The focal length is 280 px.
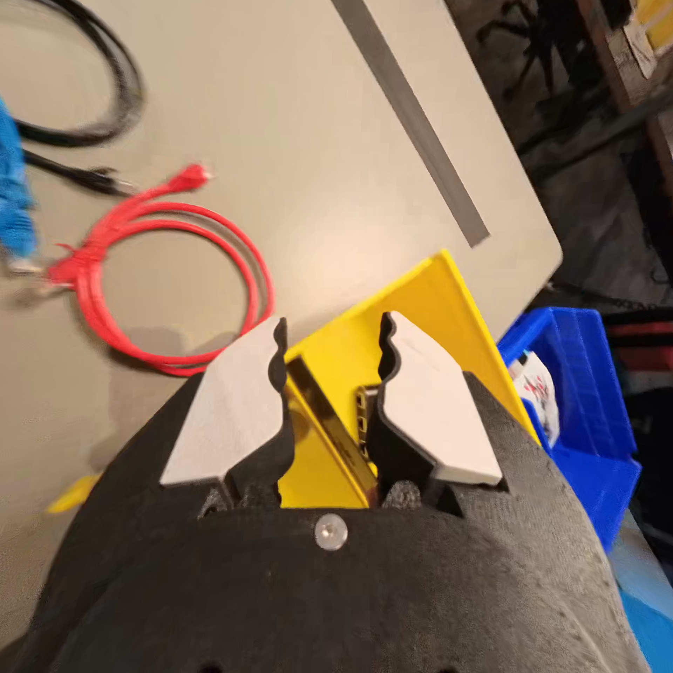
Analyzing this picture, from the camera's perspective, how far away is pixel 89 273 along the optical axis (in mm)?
204

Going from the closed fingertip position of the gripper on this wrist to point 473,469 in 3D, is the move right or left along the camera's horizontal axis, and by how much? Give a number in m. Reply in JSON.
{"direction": "right", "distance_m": 0.032}

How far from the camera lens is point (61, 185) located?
0.687 ft

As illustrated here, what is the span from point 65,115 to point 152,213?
0.281 ft

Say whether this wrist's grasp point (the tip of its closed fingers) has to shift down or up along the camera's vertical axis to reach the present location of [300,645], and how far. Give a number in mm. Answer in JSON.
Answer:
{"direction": "down", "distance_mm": 51}

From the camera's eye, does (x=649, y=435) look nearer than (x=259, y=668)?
No

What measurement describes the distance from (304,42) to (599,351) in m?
0.546

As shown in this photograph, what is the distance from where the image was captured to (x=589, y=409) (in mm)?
461

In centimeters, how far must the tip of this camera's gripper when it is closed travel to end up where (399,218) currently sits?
25.0

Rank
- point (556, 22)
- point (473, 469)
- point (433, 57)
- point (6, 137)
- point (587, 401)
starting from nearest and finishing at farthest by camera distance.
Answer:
1. point (473, 469)
2. point (6, 137)
3. point (433, 57)
4. point (587, 401)
5. point (556, 22)

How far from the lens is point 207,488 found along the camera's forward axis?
6.1 cm

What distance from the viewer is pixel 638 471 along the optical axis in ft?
1.458

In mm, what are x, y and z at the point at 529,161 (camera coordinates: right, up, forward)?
(1181, 1072, 1732)

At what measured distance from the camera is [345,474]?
0.282 metres

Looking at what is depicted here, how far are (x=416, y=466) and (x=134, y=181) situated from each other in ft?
0.954

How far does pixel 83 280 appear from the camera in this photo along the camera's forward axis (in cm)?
20.1

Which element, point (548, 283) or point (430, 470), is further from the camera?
point (548, 283)

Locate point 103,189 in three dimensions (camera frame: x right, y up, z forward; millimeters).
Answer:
(-178, 112, 215)

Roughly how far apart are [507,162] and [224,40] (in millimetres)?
403

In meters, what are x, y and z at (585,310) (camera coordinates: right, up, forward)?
(0.355, 0.037, 0.403)

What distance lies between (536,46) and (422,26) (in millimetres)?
2221

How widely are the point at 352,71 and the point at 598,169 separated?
2.978 m

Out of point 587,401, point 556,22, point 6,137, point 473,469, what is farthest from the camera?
point 556,22

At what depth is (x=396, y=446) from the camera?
0.228ft

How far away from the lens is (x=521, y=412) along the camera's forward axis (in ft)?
0.831

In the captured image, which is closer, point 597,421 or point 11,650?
point 11,650

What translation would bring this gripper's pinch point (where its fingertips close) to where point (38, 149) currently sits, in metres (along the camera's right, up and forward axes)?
(-0.216, 0.127, 0.061)
